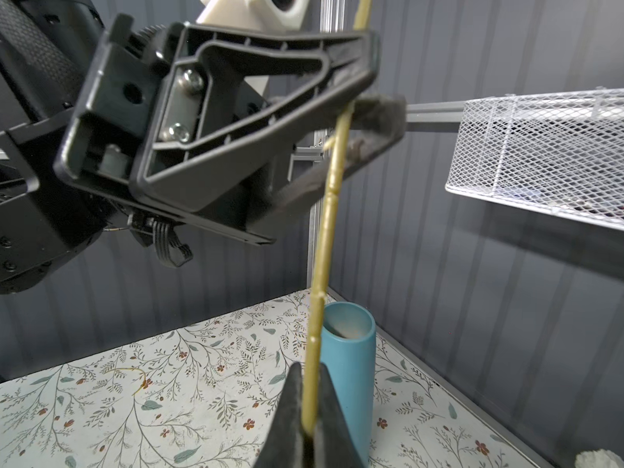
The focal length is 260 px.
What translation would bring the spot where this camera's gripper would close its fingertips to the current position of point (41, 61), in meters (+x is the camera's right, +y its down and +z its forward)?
(-0.128, -0.126, 0.027)

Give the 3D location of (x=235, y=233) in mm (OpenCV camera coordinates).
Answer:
(-35, -1, 120)

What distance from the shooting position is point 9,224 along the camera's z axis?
0.438ft

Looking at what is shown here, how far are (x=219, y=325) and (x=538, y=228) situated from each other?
2.065 feet

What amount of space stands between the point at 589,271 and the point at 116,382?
2.446ft

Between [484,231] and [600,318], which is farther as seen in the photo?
[484,231]

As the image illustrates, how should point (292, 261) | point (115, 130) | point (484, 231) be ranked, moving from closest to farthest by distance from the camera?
1. point (115, 130)
2. point (484, 231)
3. point (292, 261)

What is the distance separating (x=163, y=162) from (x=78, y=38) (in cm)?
10.9

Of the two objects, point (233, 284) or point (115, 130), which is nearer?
point (115, 130)

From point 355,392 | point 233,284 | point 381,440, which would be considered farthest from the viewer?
point 233,284

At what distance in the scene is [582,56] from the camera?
31.7 cm

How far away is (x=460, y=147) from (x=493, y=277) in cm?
22.6

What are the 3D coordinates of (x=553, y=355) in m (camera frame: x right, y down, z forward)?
(0.350, 0.163, 0.386)

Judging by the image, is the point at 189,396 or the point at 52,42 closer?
the point at 52,42

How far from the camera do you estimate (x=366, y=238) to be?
26.81 inches

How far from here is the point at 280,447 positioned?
0.190 ft

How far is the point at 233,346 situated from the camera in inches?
22.25

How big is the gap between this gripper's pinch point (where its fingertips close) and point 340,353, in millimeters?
207

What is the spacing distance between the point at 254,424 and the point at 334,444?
437mm

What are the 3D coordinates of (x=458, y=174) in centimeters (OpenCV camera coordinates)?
(19.2, -7.3, 34.5)

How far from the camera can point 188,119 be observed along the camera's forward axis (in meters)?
0.097

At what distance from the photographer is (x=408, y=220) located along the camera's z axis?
0.564 meters

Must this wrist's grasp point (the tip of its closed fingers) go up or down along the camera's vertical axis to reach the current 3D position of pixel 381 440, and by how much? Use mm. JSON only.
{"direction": "down", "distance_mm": 245}

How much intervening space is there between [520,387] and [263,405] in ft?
1.379

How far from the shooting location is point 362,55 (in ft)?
0.236

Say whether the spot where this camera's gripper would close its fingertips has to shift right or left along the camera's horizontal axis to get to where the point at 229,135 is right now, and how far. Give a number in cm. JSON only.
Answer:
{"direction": "left", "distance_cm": 2.5}

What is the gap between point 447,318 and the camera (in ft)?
1.707
